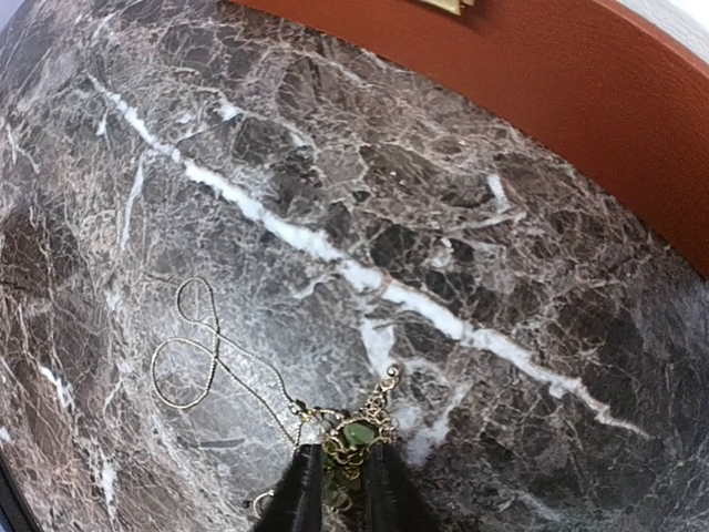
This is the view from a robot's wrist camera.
(1) Camera distance of the green stone located at (357, 430)?
Solution: about 98 millimetres
(2) depth of the spot at (592, 476)
Solution: about 81 millimetres
(3) Length of the straight line joining the green stone located at (357, 430) and the spot at (230, 18)?
Solution: about 164 millimetres
(4) Give the depth of the spot at (37, 159) relative to the camera.
Solution: about 153 millimetres
(5) I want the depth gap: how far behind the spot at (505, 395) is the spot at (230, 18)?
Solution: about 42 millimetres
(6) From where this photo was taken, how far away is the spot at (130, 80)?
Solution: about 142 millimetres
(7) Estimate how far the spot at (130, 80) lies from the spot at (505, 395) in the physical scene.
Solution: about 193 millimetres
(8) Quick one: depth of the spot at (550, 354)?
Solution: about 90 millimetres
